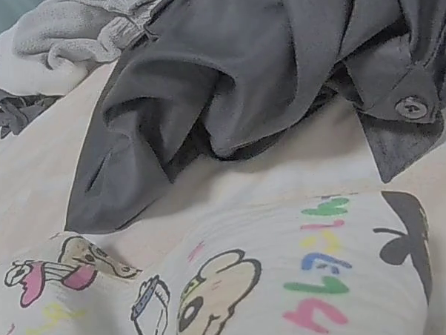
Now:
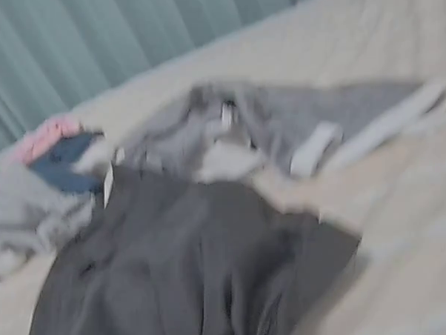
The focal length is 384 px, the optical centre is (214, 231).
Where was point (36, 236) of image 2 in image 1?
[97, 41]
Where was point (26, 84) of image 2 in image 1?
out of view
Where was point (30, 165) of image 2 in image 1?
out of view
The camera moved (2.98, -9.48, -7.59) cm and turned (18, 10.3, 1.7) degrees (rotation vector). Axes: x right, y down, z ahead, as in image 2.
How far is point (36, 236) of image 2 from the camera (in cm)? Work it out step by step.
Match in image 1: (97, 41)
Lens distortion: too large to triangulate
Depth by eye ≈ 52.9 cm
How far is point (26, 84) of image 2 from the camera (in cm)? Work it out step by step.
Match in image 1: out of view, so can't triangulate
Depth by eye ≈ 139.8 cm
